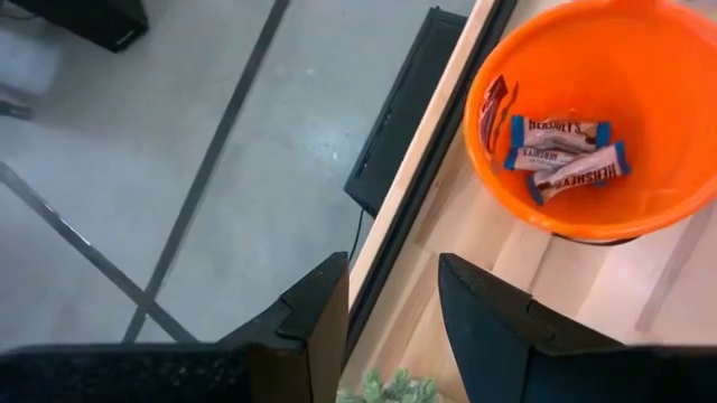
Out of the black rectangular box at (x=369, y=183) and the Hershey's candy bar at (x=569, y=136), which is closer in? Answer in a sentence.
The nearer to the camera, of the black rectangular box at (x=369, y=183) and the Hershey's candy bar at (x=569, y=136), is the Hershey's candy bar.

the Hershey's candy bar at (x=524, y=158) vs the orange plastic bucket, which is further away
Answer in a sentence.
In this photo, of the Hershey's candy bar at (x=524, y=158) and the orange plastic bucket, the more distant one is the Hershey's candy bar.

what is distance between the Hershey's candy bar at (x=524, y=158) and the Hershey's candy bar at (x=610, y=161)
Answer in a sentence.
The vector from the Hershey's candy bar at (x=524, y=158) to the Hershey's candy bar at (x=610, y=161) has a length of 7.0cm.

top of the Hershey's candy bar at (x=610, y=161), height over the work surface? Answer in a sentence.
The top of the Hershey's candy bar at (x=610, y=161) is 4.0cm above the work surface.

